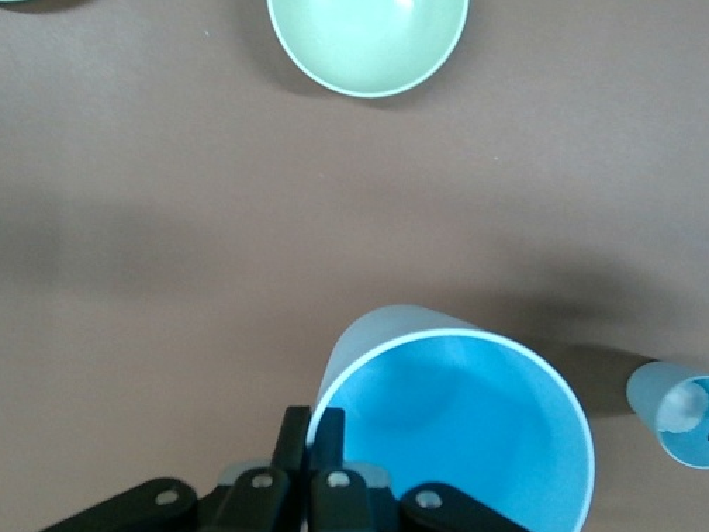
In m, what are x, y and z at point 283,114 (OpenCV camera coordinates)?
(-0.055, -0.118, 0.420)

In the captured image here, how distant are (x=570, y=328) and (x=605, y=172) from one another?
142 millimetres

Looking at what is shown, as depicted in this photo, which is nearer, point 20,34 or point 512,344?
point 512,344

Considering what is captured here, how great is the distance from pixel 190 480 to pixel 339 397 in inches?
13.12

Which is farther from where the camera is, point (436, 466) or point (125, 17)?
point (125, 17)

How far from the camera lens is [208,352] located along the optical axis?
1.521ft

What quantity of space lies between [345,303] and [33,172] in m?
0.266

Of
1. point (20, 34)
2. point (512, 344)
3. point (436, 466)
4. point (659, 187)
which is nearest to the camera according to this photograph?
point (512, 344)

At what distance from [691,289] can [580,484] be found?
0.434 meters

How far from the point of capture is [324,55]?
0.392m

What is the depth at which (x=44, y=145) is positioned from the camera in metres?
0.405

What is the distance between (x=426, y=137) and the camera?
43.8cm

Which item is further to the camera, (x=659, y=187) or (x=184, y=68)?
(x=659, y=187)

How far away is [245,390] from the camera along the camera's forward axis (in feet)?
1.563

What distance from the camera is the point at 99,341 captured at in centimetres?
45.0

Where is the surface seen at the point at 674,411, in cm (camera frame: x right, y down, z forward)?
(29.8, 13.5, 51.1)

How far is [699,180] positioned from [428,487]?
0.477m

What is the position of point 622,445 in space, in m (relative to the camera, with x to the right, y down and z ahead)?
(0.262, 0.176, 0.538)

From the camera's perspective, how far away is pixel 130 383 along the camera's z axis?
462 millimetres

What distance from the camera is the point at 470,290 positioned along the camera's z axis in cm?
47.7

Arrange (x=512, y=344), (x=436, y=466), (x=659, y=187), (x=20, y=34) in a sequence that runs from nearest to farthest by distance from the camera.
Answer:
(x=512, y=344) < (x=436, y=466) < (x=20, y=34) < (x=659, y=187)

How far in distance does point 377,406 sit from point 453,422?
0.105 ft

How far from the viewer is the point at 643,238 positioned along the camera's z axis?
484 millimetres
